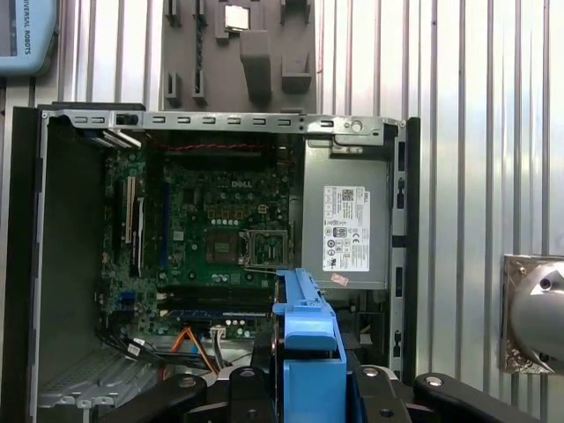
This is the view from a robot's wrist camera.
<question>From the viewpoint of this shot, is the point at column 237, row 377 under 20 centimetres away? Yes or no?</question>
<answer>yes</answer>
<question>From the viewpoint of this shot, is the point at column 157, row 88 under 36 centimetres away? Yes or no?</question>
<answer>no</answer>
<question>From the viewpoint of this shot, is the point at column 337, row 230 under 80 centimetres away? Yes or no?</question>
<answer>yes</answer>
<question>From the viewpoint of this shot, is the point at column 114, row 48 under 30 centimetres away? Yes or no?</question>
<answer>no</answer>
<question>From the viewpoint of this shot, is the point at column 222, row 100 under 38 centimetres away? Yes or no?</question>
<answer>no</answer>
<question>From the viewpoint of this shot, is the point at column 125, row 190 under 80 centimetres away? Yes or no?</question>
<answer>yes</answer>
